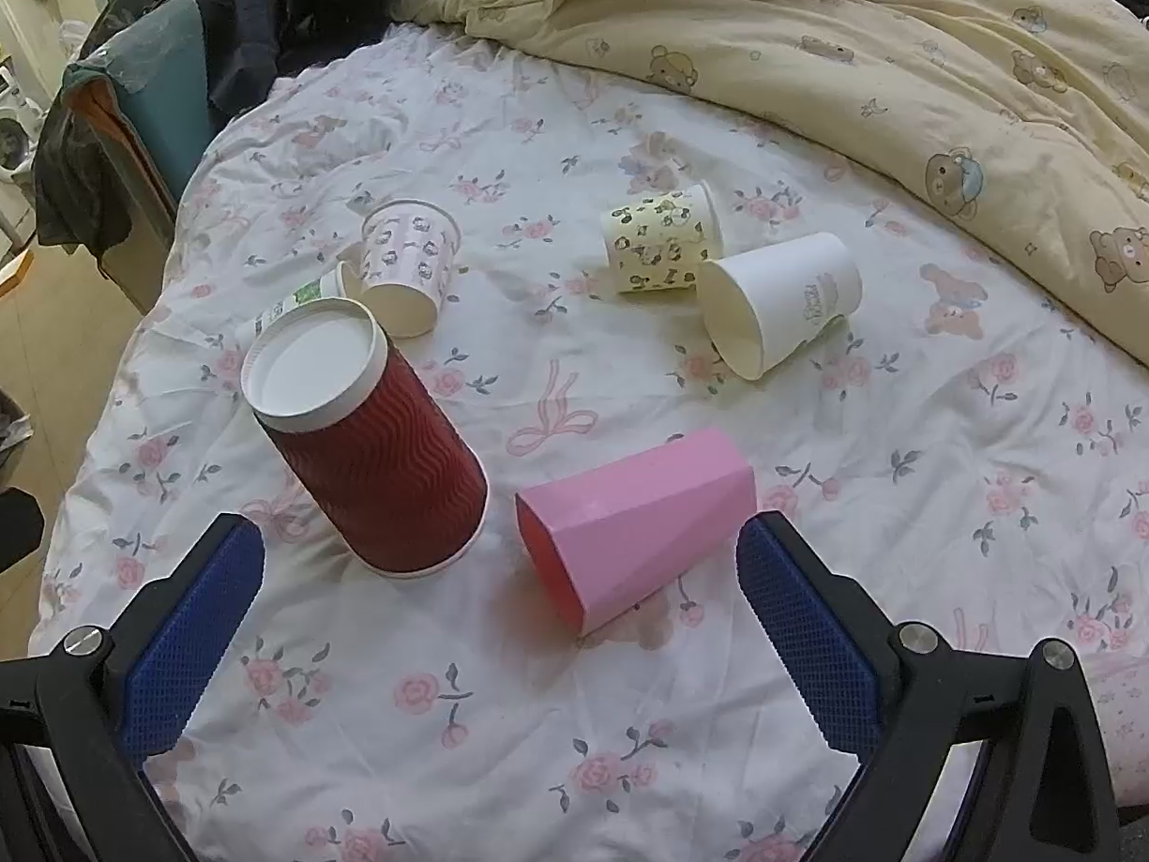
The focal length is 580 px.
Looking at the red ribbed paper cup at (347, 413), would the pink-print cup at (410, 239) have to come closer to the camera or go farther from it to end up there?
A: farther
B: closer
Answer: B
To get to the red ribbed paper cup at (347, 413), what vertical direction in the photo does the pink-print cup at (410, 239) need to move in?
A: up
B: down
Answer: B
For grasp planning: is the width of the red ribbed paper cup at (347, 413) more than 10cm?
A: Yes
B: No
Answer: B
